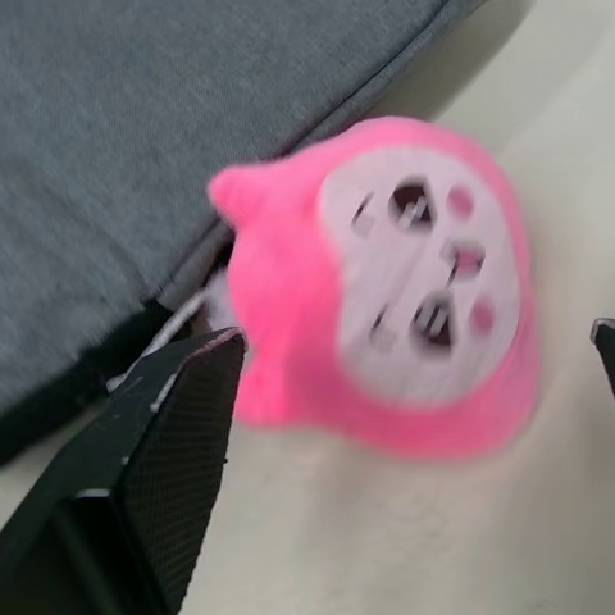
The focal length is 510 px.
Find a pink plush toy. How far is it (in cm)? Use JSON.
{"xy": [382, 295], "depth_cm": 11.5}
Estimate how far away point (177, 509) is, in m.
0.069
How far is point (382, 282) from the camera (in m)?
0.115
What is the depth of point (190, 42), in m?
0.169
